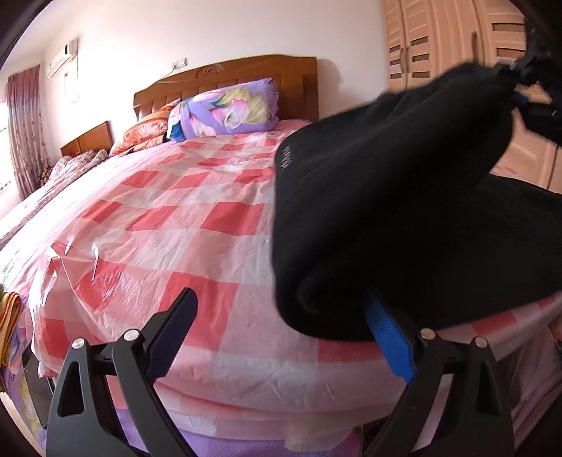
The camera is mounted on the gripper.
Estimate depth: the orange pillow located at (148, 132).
Around 1221mm.
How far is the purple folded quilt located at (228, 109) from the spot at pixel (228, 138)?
About 652mm apart.
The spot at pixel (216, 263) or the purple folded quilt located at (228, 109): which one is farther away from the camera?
That would be the purple folded quilt located at (228, 109).
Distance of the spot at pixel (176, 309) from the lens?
The depth is 88mm.
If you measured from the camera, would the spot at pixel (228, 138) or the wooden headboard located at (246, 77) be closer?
The spot at pixel (228, 138), I think.
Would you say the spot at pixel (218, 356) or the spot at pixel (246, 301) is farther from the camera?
The spot at pixel (246, 301) is the more distant one.
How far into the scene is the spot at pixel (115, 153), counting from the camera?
That's 1266mm.
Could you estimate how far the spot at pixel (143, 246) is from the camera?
Maybe 188mm.
